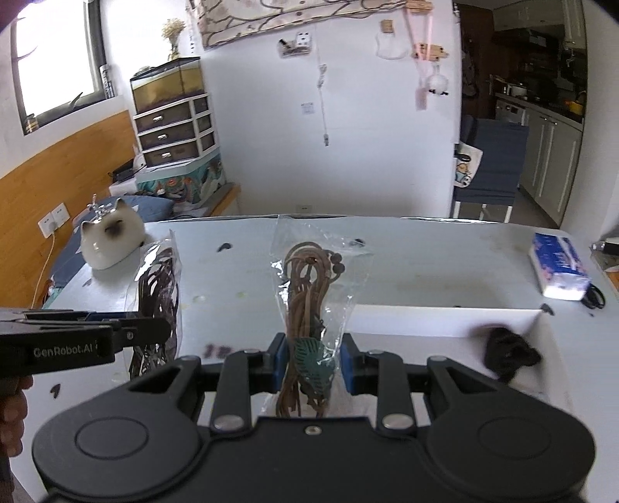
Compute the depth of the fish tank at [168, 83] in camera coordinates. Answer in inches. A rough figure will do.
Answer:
Depth: 38 inches.
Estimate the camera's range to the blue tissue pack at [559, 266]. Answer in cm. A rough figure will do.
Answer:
It's 33 centimeters away.
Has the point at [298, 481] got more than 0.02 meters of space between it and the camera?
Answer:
yes
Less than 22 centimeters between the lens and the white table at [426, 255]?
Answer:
no
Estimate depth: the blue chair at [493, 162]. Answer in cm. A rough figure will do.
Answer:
About 117 centimeters.
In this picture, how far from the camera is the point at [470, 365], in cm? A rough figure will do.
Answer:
Around 30 centimeters.
